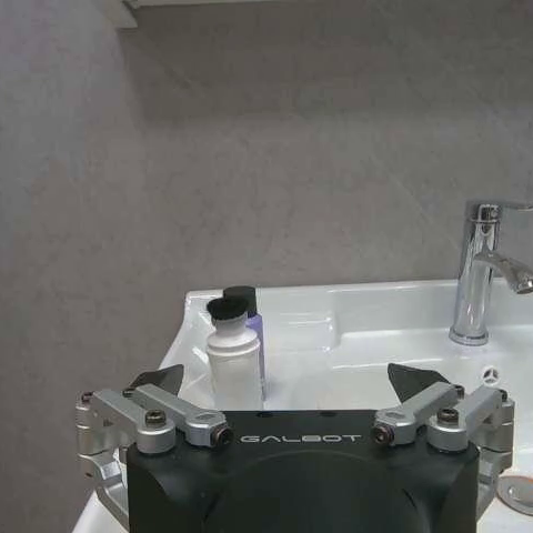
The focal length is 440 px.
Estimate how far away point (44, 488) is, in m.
0.733
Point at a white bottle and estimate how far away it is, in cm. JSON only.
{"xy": [233, 344], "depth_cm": 30.5}
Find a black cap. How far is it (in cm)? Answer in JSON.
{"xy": [225, 308], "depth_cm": 31.4}
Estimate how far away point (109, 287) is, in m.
0.652
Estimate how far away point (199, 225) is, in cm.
63.1
